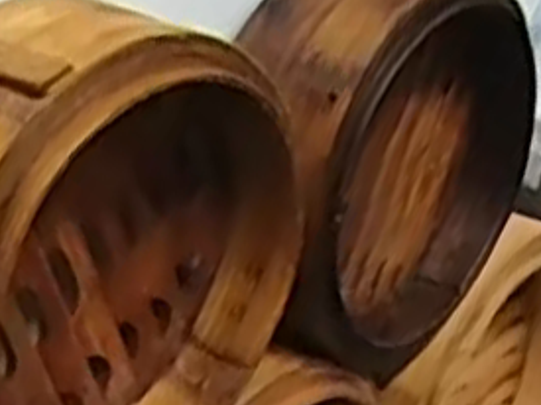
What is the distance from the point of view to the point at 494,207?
20.98 inches

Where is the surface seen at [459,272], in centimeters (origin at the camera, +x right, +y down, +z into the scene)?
(7.7, 2.9, 53.6)

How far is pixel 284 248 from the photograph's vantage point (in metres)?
0.418

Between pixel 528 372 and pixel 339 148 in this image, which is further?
pixel 528 372

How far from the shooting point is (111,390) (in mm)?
413

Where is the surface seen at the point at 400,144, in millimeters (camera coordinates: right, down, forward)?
(49, -22, 497)

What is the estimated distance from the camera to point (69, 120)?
32.1cm

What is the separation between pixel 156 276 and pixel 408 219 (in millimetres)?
141

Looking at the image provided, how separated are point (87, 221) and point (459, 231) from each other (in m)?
0.206

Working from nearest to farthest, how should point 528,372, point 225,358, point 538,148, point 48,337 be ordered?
point 48,337
point 225,358
point 538,148
point 528,372

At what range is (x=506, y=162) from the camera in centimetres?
52.5

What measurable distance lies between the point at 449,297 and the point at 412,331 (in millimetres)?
22

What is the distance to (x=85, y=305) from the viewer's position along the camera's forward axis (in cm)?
38.8

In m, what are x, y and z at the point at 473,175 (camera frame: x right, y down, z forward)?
(0.082, -0.011, 0.531)

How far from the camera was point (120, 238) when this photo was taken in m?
0.392

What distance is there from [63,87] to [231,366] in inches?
5.41

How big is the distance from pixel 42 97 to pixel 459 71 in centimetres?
22.7

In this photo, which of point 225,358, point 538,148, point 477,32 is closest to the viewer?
point 225,358

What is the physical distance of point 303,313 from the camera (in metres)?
0.457

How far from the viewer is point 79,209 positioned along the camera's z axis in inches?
14.63

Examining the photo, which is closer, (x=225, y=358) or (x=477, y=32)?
(x=225, y=358)

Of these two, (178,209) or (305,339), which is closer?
(178,209)

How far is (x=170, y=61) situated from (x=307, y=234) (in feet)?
0.297
